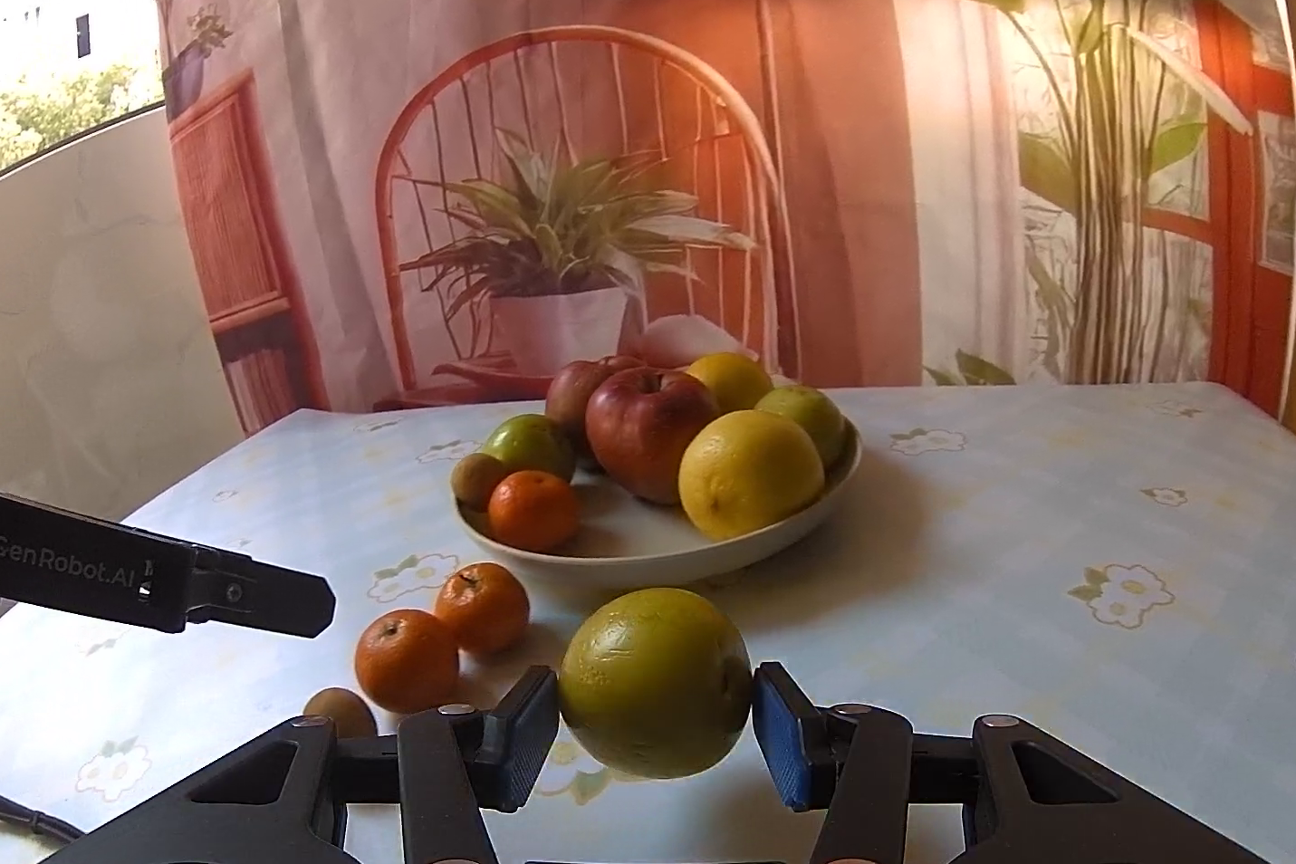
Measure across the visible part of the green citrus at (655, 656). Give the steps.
True span ~ 4.1 cm
Edges: (655, 589), (655, 779)
Apparent span = 779 - 589 = 190 px
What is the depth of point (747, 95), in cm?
46.7
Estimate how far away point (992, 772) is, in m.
0.07
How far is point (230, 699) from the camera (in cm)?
23.6
